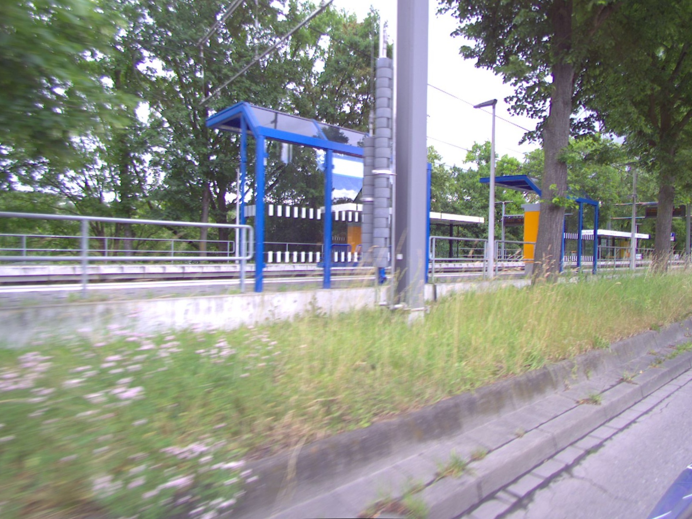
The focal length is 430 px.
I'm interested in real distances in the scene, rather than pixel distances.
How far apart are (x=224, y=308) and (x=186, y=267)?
9352 millimetres

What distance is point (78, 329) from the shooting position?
4.36m

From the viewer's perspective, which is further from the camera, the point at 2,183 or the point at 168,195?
the point at 2,183

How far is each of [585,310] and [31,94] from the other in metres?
6.25

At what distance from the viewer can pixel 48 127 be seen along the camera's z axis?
3.01 m

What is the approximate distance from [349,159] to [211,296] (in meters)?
3.20

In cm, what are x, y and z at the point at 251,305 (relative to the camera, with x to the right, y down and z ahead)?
(-126, 58, 577)

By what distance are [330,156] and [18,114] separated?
4357 millimetres

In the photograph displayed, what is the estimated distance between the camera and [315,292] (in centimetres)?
646

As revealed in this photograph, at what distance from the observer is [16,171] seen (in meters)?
20.3

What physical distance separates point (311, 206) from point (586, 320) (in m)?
4.12

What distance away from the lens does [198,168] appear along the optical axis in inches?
679

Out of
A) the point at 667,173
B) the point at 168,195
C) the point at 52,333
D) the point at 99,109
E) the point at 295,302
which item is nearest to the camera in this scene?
the point at 99,109

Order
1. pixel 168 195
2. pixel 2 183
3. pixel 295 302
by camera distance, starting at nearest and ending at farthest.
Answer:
pixel 295 302 < pixel 168 195 < pixel 2 183

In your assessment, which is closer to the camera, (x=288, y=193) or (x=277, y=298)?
(x=277, y=298)

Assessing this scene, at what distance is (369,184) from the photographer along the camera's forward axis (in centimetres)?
568

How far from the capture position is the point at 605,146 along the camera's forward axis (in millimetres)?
9214

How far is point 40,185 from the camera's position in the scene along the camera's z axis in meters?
25.8

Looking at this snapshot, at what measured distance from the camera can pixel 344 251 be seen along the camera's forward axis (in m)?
7.08

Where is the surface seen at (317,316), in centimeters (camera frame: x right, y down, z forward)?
(-41, 78, 612)

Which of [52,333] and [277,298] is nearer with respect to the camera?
[52,333]

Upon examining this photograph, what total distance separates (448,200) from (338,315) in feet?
117

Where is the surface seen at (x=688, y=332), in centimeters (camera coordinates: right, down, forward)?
(577, 119, 711)
